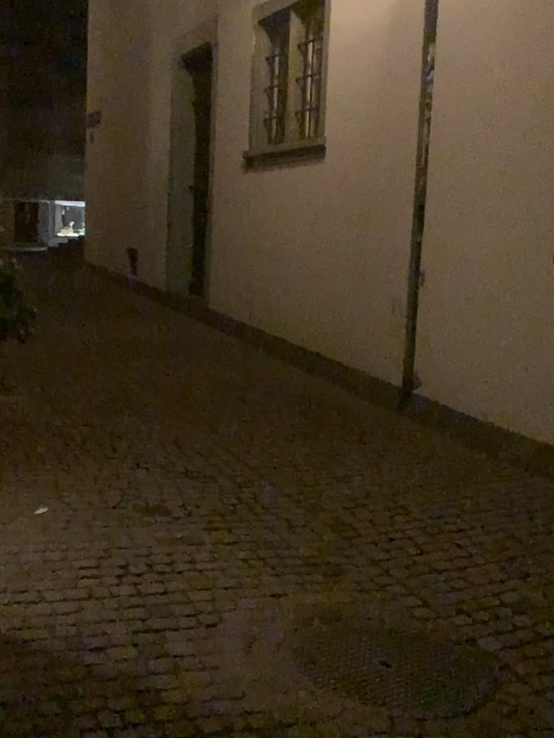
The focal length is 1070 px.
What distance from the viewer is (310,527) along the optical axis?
499 centimetres

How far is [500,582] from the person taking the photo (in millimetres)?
4448

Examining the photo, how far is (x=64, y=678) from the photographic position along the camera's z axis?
11.0 feet

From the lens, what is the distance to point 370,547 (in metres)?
4.79

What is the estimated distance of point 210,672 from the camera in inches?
138

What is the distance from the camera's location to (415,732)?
10.7 feet

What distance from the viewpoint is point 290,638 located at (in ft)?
12.7
